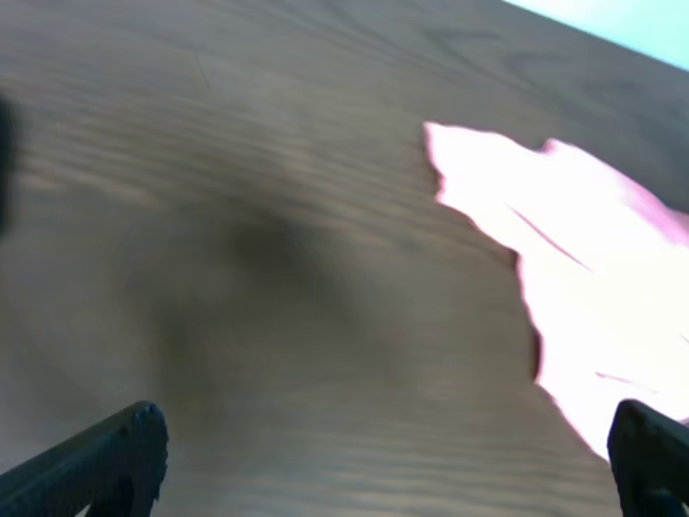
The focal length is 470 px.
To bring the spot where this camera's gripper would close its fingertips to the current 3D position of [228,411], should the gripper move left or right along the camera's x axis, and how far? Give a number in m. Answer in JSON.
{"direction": "left", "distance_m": 0.072}

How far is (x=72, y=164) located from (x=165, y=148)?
0.056 m

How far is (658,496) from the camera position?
77 mm

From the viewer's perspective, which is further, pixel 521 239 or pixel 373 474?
pixel 521 239

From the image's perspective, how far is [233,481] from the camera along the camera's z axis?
0.259 meters

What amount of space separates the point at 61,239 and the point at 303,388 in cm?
16.8

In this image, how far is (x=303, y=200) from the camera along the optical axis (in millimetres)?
343

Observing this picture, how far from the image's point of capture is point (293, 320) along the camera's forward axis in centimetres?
30.5

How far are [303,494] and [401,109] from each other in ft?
1.019

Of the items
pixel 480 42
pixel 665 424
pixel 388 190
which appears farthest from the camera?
pixel 480 42

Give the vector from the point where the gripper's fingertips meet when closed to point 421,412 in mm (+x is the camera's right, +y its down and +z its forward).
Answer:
(45, 68, 210)

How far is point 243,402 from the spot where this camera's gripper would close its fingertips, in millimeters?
200

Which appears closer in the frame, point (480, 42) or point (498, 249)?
point (498, 249)

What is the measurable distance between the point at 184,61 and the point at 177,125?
61 mm

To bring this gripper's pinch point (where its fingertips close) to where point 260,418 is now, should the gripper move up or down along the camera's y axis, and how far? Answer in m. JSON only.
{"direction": "down", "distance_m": 0.060}

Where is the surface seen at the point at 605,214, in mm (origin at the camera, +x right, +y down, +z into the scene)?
(254, -43, 434)

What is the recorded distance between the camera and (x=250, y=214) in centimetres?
32.7

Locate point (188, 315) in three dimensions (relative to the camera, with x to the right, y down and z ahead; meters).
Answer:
(-0.093, 0.034, 0.289)

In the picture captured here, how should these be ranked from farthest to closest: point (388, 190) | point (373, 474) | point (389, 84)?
1. point (389, 84)
2. point (388, 190)
3. point (373, 474)

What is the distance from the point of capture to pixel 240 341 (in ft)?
0.955

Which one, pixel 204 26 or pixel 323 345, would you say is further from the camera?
pixel 204 26

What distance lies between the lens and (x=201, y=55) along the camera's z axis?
1.213ft

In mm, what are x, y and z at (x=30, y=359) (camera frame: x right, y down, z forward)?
(-165, 53, 257)

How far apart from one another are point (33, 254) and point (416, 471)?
261mm

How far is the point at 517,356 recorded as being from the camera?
0.342 metres

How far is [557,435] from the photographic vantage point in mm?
325

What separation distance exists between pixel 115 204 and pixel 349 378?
0.603ft
